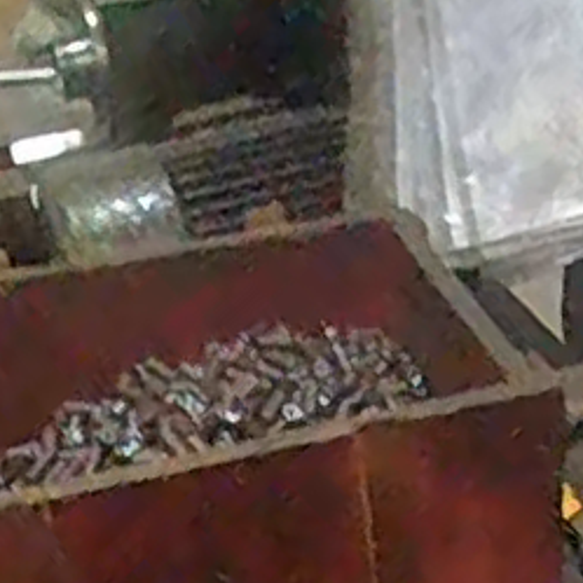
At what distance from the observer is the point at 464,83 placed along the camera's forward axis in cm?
87.5

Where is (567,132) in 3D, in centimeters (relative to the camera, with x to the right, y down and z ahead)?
(19.3, -11.1, 90.4)

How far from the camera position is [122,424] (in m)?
0.797

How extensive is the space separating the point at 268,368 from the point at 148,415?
0.078 metres

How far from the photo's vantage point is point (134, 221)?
38.07 inches

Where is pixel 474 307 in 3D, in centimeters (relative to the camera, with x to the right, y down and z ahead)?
(10.1, 0.9, 71.3)

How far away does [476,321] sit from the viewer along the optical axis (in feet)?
2.328

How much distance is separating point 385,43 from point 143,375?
0.268 meters

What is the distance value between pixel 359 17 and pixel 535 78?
0.128 metres

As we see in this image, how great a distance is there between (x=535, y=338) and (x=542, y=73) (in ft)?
0.616

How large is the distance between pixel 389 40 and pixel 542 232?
17.6cm

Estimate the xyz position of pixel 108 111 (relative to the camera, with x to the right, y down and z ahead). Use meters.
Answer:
(-0.178, -0.177, 1.301)

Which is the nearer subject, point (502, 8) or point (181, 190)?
point (502, 8)

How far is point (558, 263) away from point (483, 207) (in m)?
0.075

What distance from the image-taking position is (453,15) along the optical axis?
33.93 inches

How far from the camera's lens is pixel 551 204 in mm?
911

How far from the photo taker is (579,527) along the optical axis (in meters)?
0.761

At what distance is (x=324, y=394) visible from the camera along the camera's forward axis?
788mm

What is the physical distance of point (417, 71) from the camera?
86.5 centimetres
